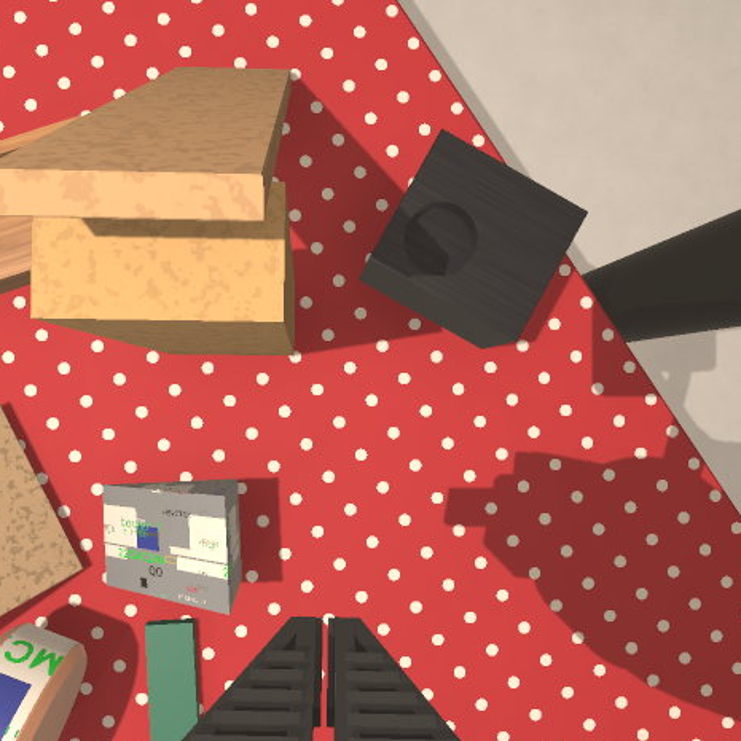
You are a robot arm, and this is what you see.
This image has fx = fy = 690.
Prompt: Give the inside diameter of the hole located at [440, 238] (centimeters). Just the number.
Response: 3.2

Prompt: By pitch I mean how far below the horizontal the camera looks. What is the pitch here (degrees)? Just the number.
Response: 84

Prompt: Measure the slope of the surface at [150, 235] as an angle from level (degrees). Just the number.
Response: 0

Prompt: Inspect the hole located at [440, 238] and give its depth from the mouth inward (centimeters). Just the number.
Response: 1.1

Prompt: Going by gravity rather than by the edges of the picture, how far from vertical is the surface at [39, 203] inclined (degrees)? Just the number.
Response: 60

